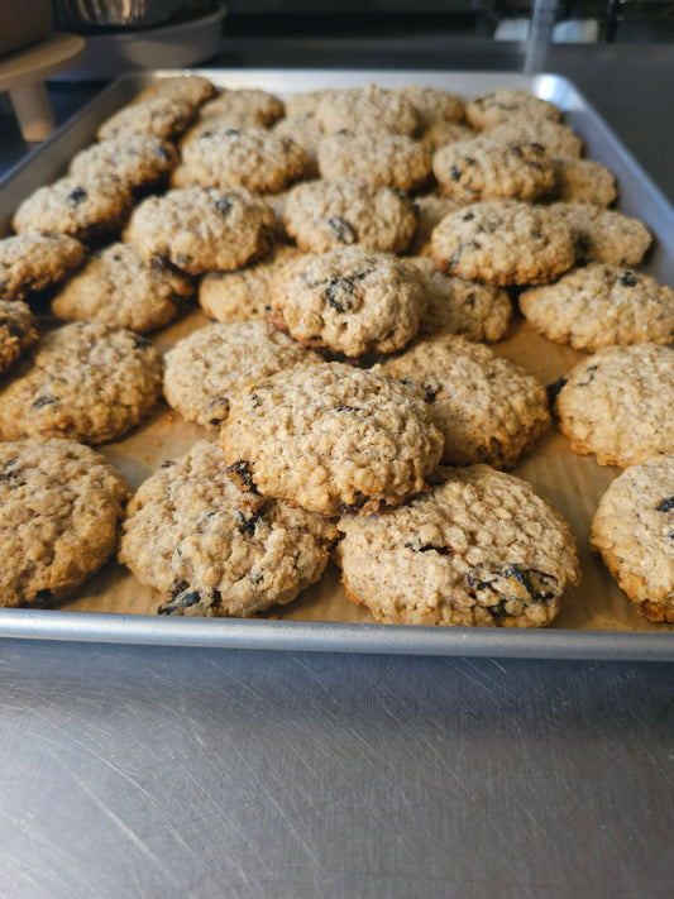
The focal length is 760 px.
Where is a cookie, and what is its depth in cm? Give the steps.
Pixel: (460, 554)
Opposite edges: (339, 562), (574, 549)
Size in the image = √((574 - 339)² + (562 - 549)²) = 235 px
Real size ≈ 8.3 cm
Depth = focal length · real size / size in the image = 760 · 8.3 / 235 = 26.8 cm
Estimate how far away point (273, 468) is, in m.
0.264
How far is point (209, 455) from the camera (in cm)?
31.5
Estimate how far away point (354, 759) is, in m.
0.242
